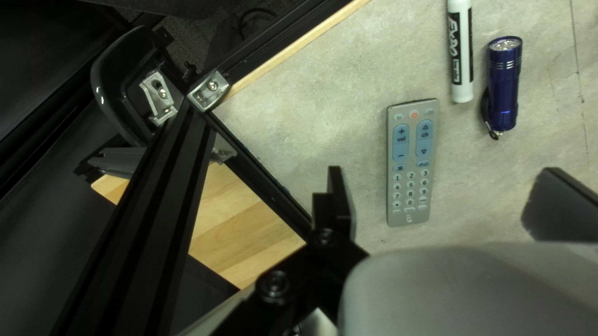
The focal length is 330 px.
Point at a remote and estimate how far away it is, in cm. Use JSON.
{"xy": [412, 117], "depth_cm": 30.8}
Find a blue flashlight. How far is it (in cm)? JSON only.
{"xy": [499, 99], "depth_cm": 30.6}
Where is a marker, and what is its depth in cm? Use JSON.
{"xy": [457, 55], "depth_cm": 28.1}
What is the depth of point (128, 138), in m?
0.28
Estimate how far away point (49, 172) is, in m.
0.65
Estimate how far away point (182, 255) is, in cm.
18.4
